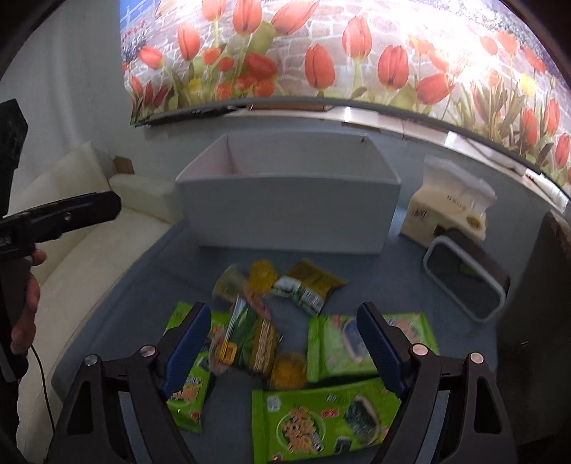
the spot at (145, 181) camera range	839 mm
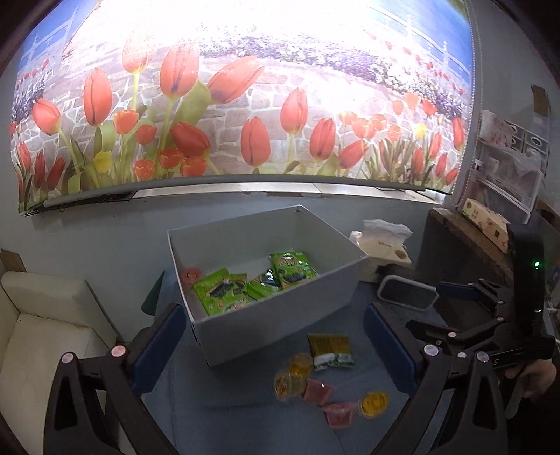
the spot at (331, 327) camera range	350 mm
